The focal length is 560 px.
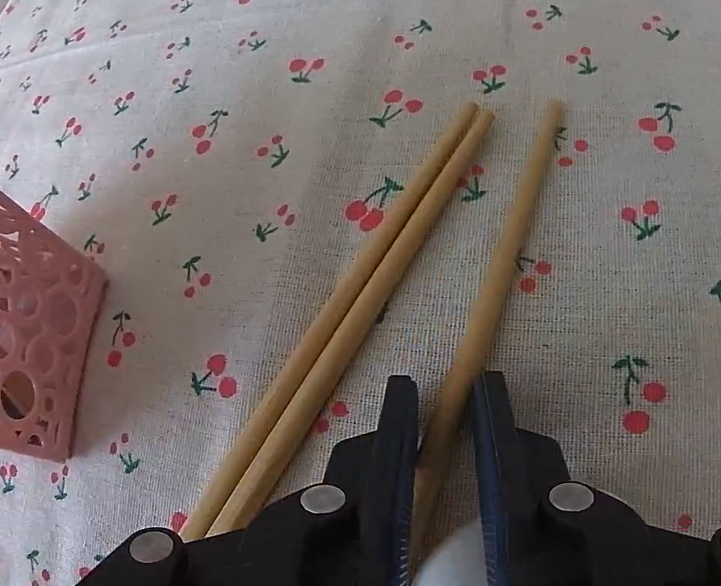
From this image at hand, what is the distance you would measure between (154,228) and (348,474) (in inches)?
5.20

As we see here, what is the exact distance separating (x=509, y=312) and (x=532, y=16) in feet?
0.34

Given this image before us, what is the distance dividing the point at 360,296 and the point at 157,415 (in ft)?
0.23

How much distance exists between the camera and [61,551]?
15.0 centimetres

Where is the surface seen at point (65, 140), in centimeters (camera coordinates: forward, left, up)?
(22.0, 13.5, 6.4)

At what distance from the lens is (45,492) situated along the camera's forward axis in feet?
0.52

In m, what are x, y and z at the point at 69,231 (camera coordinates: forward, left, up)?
(0.198, 0.116, 0.021)

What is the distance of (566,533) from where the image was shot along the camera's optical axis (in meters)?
0.06

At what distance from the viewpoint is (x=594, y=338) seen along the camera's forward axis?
0.411 ft

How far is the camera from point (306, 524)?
0.07 m

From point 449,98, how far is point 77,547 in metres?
0.18

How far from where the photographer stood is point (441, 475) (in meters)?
0.12

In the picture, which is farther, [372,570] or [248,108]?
[248,108]

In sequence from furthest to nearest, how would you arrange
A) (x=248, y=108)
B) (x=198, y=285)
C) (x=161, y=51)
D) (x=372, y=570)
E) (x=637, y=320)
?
(x=161, y=51) > (x=248, y=108) > (x=198, y=285) > (x=637, y=320) > (x=372, y=570)

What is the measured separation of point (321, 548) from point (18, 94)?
297 mm

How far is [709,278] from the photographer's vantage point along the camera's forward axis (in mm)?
120

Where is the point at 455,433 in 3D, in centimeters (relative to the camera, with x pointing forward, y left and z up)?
(12.8, -2.1, -3.3)

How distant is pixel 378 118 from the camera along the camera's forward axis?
0.17 metres

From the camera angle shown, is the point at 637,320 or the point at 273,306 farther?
the point at 273,306

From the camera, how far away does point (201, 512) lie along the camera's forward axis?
13.6 cm

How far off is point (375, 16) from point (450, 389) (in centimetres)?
13.7

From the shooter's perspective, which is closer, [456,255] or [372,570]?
[372,570]

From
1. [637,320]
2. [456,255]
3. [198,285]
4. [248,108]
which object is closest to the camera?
[637,320]
